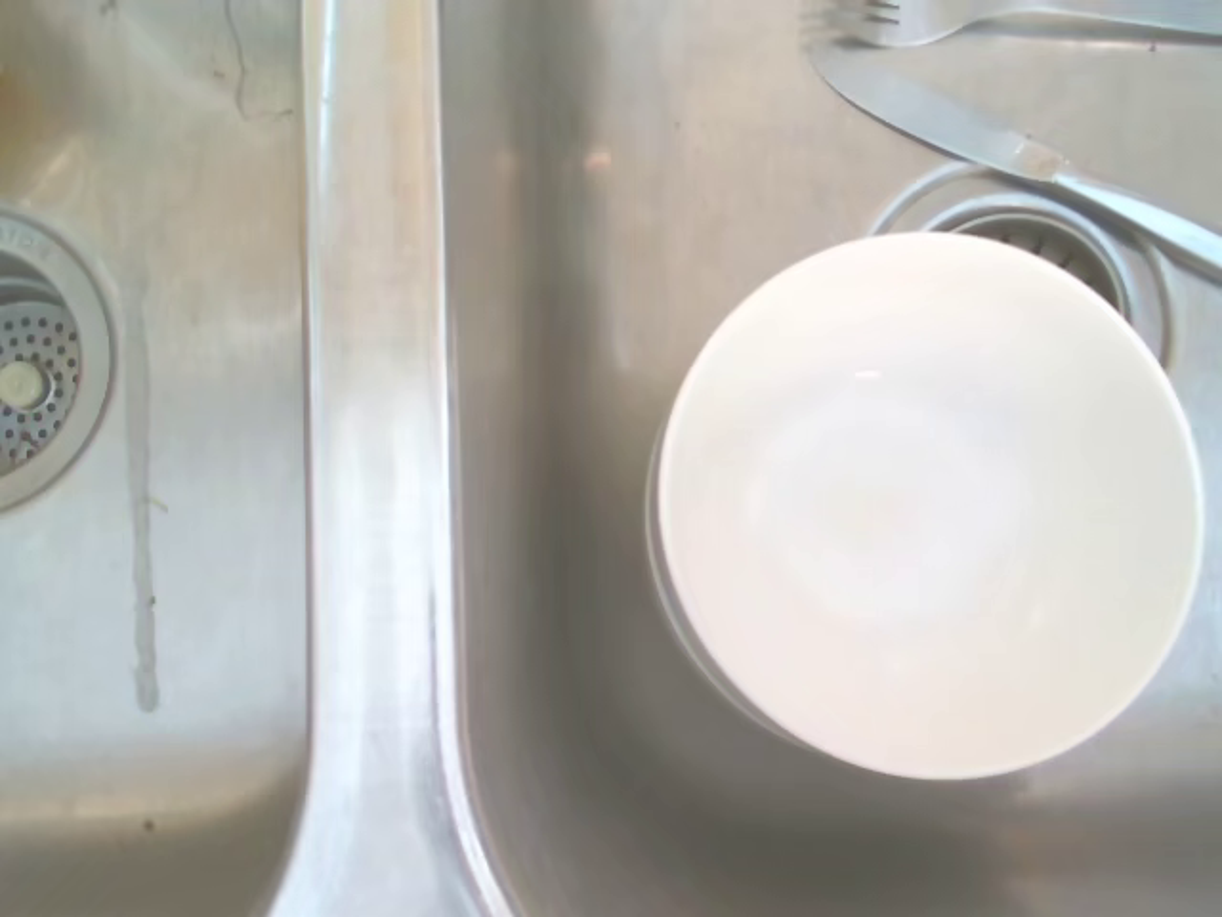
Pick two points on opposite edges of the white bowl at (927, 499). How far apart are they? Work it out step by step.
Actual size ≈ 14.8 cm
Edges: (928, 234), (928, 778)
Apparent size = 778 − 234 = 544 px
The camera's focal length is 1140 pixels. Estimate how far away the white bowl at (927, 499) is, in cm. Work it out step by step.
Distance = focal length × actual size / apparent size = 1140 × 14.8 / 544 = 31.0 cm
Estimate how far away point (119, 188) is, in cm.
42.0
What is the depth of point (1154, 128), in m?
0.423
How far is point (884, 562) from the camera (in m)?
0.335
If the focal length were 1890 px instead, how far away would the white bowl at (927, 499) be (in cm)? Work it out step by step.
Distance = focal length × actual size / apparent size = 1890 × 14.8 / 544 = 51.4 cm
